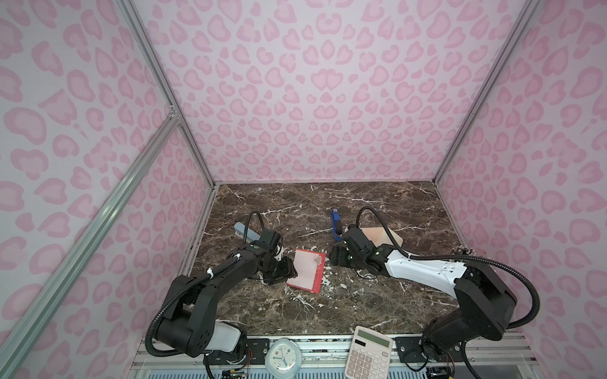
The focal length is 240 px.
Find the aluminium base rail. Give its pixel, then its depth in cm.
(323, 352), 75.3 cm
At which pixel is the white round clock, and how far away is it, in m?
(283, 357), 0.713 m
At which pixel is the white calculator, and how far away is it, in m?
(369, 356), 0.721 m
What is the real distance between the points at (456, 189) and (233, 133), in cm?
106.8
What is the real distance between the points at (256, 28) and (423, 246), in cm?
101.6
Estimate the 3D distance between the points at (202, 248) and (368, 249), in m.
0.700
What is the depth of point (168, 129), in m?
0.861
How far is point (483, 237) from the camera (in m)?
0.958
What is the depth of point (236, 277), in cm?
55.7
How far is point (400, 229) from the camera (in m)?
1.046
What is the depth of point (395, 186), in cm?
121.1
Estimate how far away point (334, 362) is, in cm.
73.4
